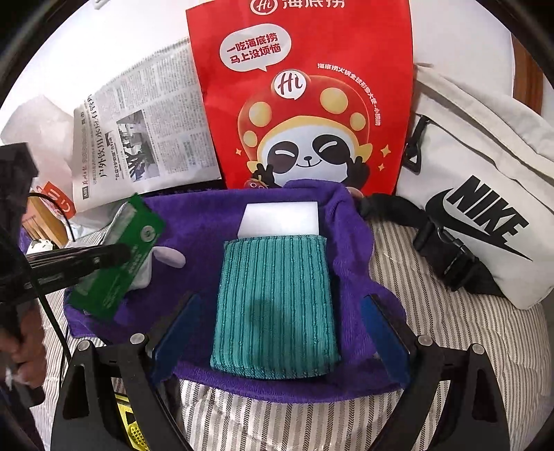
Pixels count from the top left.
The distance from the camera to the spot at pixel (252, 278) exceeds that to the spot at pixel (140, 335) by nine centimetres.
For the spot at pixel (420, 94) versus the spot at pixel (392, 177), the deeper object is the spot at pixel (392, 177).
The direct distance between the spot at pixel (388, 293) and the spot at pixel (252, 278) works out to eleven centimetres.
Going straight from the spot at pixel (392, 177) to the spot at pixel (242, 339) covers twenty-four centimetres.
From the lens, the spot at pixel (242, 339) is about thirteen centimetres away.
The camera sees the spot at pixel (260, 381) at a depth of eleven centimetres.
